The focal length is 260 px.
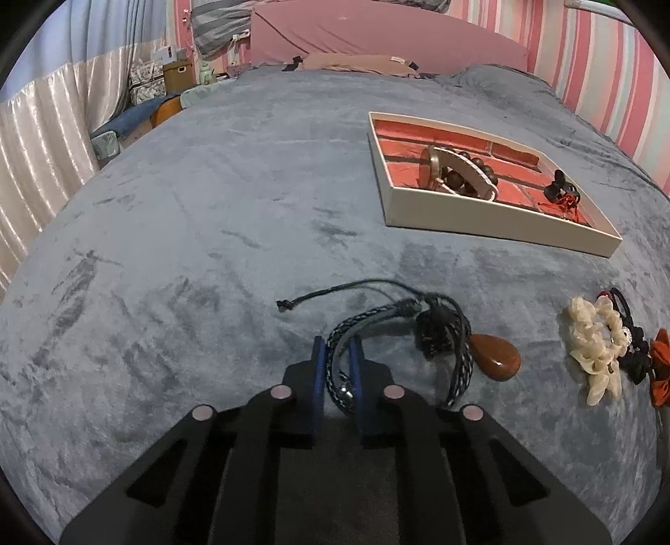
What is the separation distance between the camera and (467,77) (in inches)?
40.95

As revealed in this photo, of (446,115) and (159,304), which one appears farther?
(446,115)

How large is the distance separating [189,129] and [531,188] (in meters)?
0.597

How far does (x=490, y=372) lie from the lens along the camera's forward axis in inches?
4.59

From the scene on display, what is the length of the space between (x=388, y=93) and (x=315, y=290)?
709mm

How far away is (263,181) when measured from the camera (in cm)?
23.5

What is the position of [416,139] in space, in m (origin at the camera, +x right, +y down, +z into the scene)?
(0.121, -0.202, 0.335)

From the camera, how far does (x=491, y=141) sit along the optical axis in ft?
1.074

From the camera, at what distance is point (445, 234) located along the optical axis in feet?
0.626

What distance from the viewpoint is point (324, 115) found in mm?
400

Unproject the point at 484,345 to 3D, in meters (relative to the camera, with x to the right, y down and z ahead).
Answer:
(0.084, 0.040, 0.124)

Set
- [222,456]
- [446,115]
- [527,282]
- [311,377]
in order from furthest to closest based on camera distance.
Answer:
[446,115], [527,282], [311,377], [222,456]

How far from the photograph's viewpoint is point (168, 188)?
0.232m

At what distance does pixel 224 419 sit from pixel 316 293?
9.4cm

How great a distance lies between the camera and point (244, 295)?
14.7cm

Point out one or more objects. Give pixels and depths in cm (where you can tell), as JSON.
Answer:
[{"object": "cream scrunchie", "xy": [594, 343]}, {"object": "braided dark blue cord bracelet", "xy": [359, 323]}, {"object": "brown teardrop pendant", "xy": [494, 356], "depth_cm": 11.8}]

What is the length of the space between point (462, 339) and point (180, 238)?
0.678 feet
